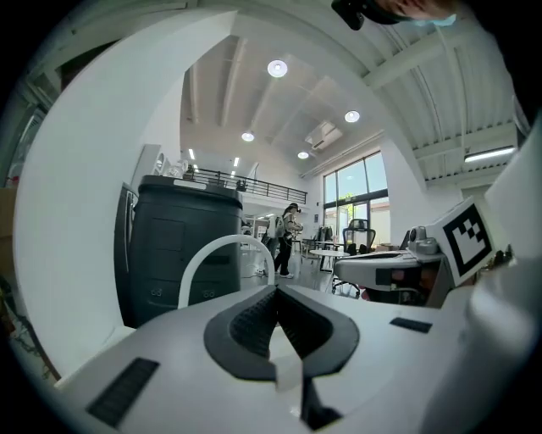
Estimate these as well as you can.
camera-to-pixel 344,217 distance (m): 5.14
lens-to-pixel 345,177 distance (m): 5.19
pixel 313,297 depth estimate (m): 0.08
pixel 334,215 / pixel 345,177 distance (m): 1.82
